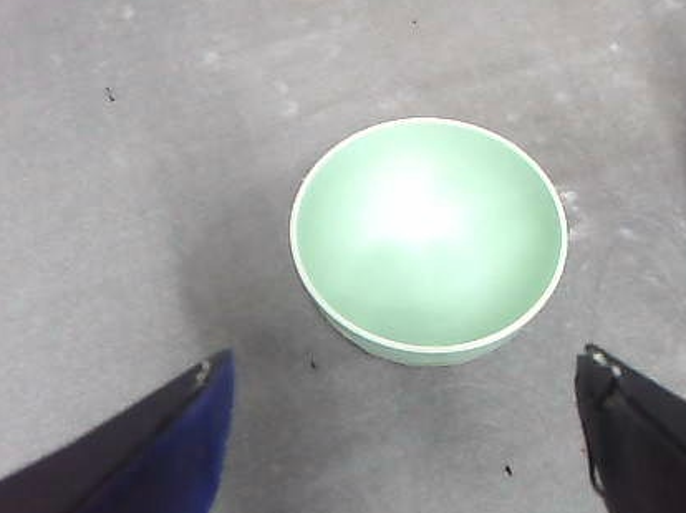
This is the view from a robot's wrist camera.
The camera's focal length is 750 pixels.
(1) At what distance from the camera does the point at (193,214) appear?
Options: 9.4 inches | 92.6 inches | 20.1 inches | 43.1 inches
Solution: 20.1 inches
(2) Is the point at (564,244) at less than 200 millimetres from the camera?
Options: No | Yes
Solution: No
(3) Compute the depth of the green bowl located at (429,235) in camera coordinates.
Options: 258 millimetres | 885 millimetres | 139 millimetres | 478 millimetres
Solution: 478 millimetres
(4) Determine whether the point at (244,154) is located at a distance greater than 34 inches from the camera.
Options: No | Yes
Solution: No
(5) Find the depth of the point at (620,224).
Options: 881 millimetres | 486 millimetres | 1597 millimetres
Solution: 486 millimetres
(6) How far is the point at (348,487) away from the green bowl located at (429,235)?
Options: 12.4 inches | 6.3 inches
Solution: 6.3 inches
